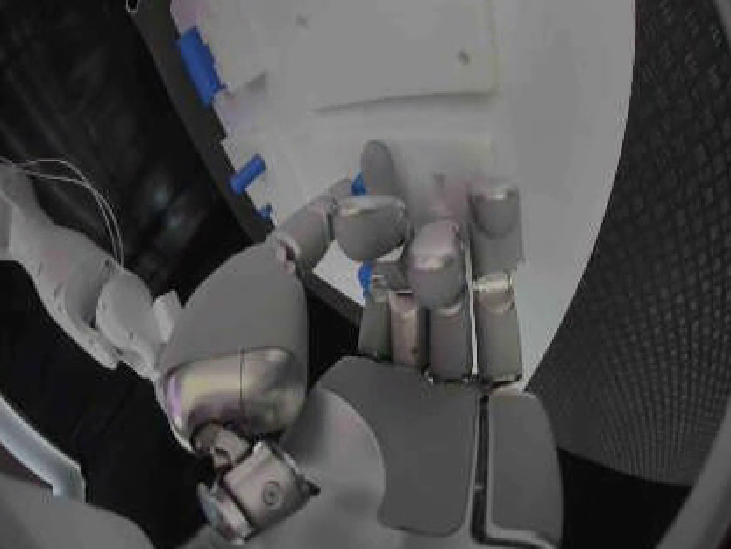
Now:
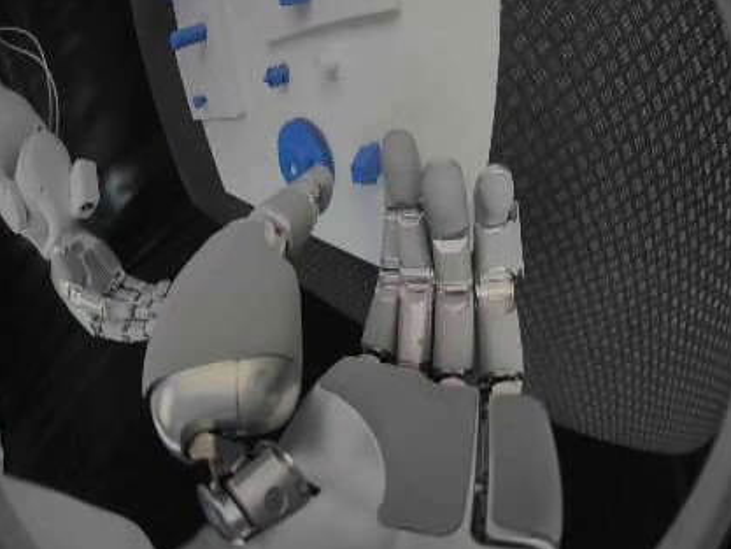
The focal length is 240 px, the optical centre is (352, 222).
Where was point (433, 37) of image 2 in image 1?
[519, 266]
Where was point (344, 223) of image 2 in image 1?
hidden
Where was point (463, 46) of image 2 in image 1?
[545, 279]
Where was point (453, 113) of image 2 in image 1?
[527, 312]
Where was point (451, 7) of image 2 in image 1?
[541, 252]
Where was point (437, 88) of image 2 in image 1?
[516, 296]
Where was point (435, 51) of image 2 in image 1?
[519, 275]
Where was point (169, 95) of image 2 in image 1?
[221, 167]
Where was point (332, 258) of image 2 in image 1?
hidden
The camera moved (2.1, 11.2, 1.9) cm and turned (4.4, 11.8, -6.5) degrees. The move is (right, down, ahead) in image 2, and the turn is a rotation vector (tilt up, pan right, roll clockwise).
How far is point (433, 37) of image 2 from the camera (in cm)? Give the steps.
In image 1: (519, 266)
Lens distortion: too large to triangulate
Depth ≈ 10.4 cm
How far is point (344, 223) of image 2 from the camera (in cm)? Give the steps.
In image 1: hidden, so can't triangulate
Depth ≈ 21.2 cm
